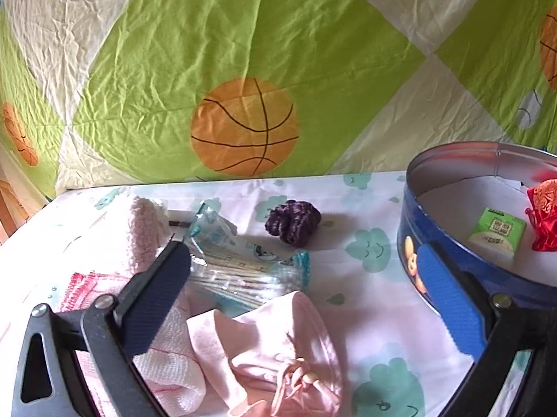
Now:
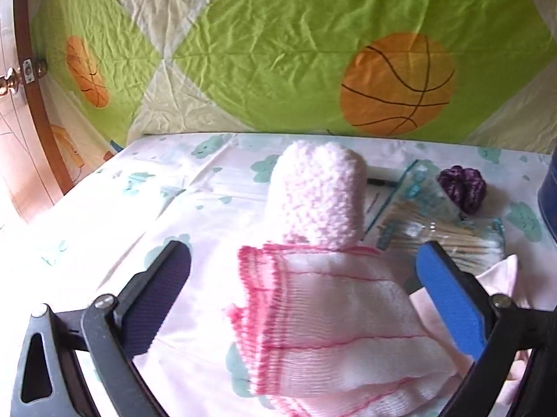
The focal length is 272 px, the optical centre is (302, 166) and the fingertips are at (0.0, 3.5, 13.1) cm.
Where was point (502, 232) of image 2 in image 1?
[304, 265]
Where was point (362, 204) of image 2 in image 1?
[153, 243]
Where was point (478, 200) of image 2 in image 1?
[300, 233]
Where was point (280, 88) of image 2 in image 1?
[147, 145]
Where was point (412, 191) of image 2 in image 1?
[193, 231]
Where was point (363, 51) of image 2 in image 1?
[202, 104]
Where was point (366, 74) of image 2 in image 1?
[209, 124]
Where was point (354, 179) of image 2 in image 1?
[137, 223]
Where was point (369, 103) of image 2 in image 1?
[219, 149]
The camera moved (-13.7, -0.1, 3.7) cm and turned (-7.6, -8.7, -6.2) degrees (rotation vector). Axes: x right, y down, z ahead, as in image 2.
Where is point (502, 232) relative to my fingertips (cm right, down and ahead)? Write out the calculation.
Same point in image 1: (304, 265)
Lens distortion: too large to triangulate
Depth by eye ≈ 16.7 cm
Right of the camera ≈ 15.7 cm
Down from the camera ≈ 5.2 cm
Offset = (right, down, depth) - fingertips = (15.7, 5.2, 16.7) - (0.0, 3.5, 13.1) = (15.7, 1.7, 3.6) cm
Between the fingers? no
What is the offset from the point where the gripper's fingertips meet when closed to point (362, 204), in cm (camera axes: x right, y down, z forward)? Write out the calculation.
Same point in image 1: (153, 243)
Lens distortion: too large to triangulate
Depth by eye ≈ 17.3 cm
Right of the camera = (x - centre x) × depth / focal length = (362 - 302) × 17.3 / 272 = 3.8 cm
Down from the camera = (y - centre y) × depth / focal length = (204 - 166) × 17.3 / 272 = 2.4 cm
Offset = (right, down, depth) - fingertips = (3.8, 2.4, 17.3) - (0.0, 3.5, 13.1) = (3.8, -1.1, 4.2) cm
Between the fingers? no
